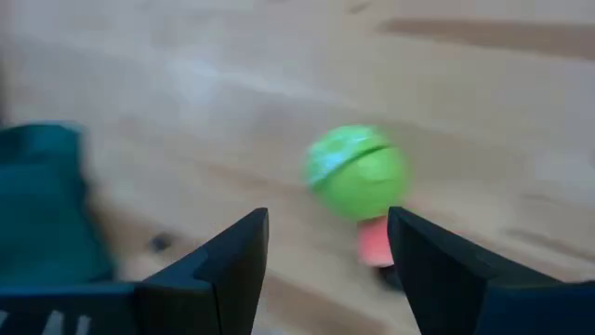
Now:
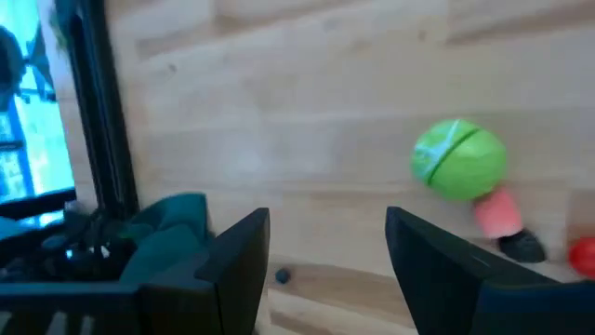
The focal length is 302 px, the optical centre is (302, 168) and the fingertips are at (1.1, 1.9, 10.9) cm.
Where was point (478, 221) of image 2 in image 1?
[360, 245]
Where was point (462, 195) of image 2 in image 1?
[350, 215]
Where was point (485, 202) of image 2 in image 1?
[372, 227]
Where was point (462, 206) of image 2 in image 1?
[350, 225]
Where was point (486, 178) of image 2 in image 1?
[379, 203]
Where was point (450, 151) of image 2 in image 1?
[347, 164]
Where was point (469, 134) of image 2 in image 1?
[373, 150]
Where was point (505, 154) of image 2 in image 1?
[405, 182]
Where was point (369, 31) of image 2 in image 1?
out of view
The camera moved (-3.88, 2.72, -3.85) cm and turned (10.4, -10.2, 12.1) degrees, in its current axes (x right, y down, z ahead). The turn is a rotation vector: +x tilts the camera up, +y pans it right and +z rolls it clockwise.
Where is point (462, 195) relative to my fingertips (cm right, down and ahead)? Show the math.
Same point in image 1: (350, 215)
Lens distortion: small
Corrected for the turn = (350, 215) rotated by (-10.4, 10.2, -12.1) degrees = (427, 259)
Parallax in y = 259 − 195 = 64 px
Pixels from centre = 259 − 168 = 91 px
Depth = (focal length × move down − pixels from centre × move ahead) ÷ parallax = (302 × 2.72 − 91 × (-3.85)) ÷ 64 = (821.44 − (-350.35)) ÷ 64 = 1171.79 ÷ 64 = 18.3 cm
Right of the camera = (x − centre x) × depth ÷ focal length = (462 − 302) × 18.3 ÷ 302 = 9.7 cm
Down from the camera = (y − centre y) × depth ÷ focal length = (195 − 168) × 18.3 ÷ 302 = 1.6 cm
Offset = (right, down, depth) − fingertips = (9.7, 1.6, 18.3) − (1.1, 1.9, 10.9) = (8.6, -0.3, 7.4) cm
Would the fingertips close on that exact spot? no
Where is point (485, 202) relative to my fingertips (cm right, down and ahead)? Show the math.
Same point in image 1: (372, 227)
Lens distortion: small
Corrected for the turn = (372, 227) rotated by (-10.4, 10.2, -12.1) degrees = (456, 268)
Parallax in y = 268 − 202 = 66 px
Pixels from centre = 268 − 168 = 100 px
Depth = (focal length × move down − pixels from centre × move ahead) ÷ parallax = (302 × 2.72 − 100 × (-3.85)) ÷ 66 = (821.44 − (-385)) ÷ 66 = 1206.44 ÷ 66 = 18.3 cm
Right of the camera = (x − centre x) × depth ÷ focal length = (485 − 302) × 18.3 ÷ 302 = 11.1 cm
Down from the camera = (y − centre y) × depth ÷ focal length = (202 − 168) × 18.3 ÷ 302 = 2.1 cm
Offset = (right, down, depth) − fingertips = (11.1, 2.1, 18.3) − (1.1, 1.9, 10.9) = (10.0, 0.2, 7.4) cm
Would the fingertips close on that exact spot? no
